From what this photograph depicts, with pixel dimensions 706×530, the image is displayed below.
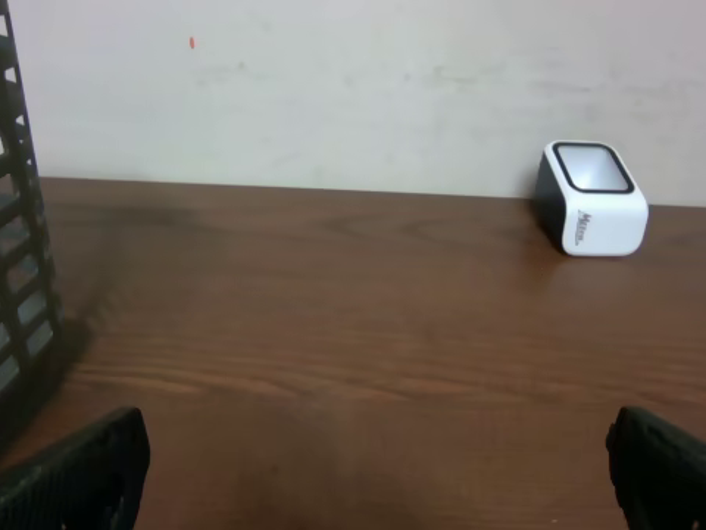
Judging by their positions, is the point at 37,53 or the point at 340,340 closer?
the point at 340,340

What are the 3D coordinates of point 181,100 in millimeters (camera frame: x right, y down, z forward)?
(-203, -195, 576)

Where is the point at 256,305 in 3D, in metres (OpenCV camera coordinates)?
(-0.082, 0.035, 0.412)

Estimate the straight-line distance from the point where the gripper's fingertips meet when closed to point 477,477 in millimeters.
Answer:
213

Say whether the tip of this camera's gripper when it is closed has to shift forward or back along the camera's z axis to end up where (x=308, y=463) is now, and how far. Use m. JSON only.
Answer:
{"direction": "forward", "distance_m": 0.187}

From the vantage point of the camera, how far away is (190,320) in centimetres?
39.3

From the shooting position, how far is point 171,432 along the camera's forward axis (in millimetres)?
300

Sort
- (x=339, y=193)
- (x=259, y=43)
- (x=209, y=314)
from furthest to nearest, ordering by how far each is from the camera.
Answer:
(x=339, y=193) → (x=259, y=43) → (x=209, y=314)

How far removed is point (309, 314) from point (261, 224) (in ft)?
0.561

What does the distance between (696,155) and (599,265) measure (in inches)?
10.05

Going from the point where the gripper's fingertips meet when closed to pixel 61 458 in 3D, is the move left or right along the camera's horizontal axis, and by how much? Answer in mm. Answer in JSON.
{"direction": "left", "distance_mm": 47}

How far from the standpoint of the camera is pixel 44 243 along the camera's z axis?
281 millimetres

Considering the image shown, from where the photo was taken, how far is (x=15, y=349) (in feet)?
0.883

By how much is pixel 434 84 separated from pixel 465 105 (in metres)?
0.045

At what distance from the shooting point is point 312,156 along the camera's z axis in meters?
0.605

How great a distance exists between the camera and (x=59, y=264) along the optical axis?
0.459 metres

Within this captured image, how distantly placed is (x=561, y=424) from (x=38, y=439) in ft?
1.073

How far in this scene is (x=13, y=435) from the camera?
296 mm

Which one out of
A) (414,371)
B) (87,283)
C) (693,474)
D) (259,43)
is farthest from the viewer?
(259,43)

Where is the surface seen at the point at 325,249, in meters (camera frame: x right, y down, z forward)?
(-0.027, -0.016, 0.494)

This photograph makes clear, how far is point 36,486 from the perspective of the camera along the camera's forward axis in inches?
2.65

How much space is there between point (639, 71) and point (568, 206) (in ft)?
0.704

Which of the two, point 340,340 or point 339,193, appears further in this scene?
point 339,193

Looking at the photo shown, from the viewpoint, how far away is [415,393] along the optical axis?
329 millimetres

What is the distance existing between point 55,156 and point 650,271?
711 millimetres

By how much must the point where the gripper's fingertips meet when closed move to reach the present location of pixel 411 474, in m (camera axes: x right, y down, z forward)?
(0.030, 0.088, 0.181)

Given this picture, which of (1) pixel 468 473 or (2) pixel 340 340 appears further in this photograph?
(2) pixel 340 340
